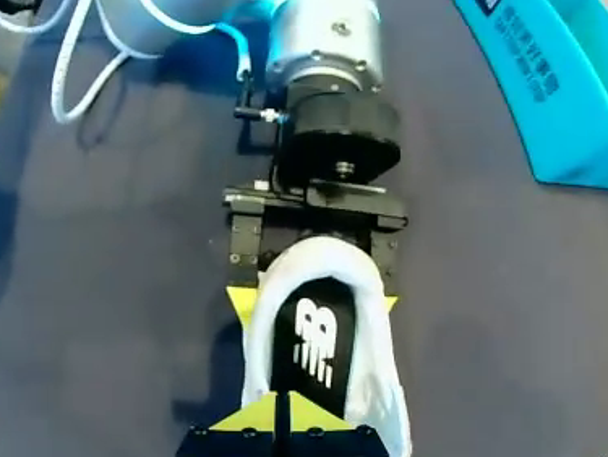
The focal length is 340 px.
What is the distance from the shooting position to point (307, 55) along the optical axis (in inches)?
8.92

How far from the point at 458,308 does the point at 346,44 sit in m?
0.24

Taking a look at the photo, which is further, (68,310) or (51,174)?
(51,174)

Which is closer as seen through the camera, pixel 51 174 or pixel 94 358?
pixel 94 358

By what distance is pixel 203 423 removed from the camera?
232mm

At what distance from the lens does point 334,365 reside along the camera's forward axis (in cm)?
22.2

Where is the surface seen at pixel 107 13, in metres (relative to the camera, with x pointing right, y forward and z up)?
(-0.169, 0.225, 0.201)

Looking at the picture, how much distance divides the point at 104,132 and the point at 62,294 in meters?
0.16

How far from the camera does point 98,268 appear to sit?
0.836ft

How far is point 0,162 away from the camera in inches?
10.54

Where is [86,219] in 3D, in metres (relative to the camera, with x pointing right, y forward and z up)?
(-0.195, 0.265, 0.013)

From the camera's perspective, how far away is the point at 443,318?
280 mm

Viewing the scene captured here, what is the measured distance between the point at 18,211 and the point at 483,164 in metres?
0.49

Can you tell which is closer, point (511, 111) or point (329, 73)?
point (329, 73)

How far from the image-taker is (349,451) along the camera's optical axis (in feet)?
0.24

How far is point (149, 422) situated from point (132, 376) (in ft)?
0.14

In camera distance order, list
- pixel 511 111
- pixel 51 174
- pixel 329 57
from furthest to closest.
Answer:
pixel 511 111, pixel 51 174, pixel 329 57

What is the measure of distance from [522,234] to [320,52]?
10.75 inches

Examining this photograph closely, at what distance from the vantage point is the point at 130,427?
22.2 cm

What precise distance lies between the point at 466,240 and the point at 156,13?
0.34m

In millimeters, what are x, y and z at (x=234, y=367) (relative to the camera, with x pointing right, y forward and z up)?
(-54, 248, -108)

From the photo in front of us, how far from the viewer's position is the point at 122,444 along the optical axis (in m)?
0.22

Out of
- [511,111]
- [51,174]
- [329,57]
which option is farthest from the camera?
[511,111]
